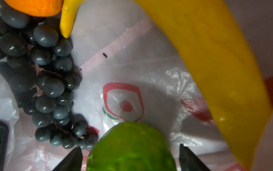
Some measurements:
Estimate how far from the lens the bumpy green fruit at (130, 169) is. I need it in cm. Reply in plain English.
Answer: From where the picture was taken, the bumpy green fruit at (130, 169) is about 8.4 centimeters away.
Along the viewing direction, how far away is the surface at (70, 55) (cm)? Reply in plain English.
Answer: In camera coordinates, the surface at (70, 55) has a depth of 14.0 centimeters.
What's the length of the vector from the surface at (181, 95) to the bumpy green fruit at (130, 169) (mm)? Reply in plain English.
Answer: The surface at (181, 95) and the bumpy green fruit at (130, 169) are 61 millimeters apart.
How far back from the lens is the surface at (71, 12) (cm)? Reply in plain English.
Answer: Relative to the camera, the surface at (71, 12) sits at a depth of 10.7 centimeters.
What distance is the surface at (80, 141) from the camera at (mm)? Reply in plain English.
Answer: The range from the camera to the surface at (80, 141) is 166 millimeters.
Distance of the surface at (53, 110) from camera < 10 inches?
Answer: Yes
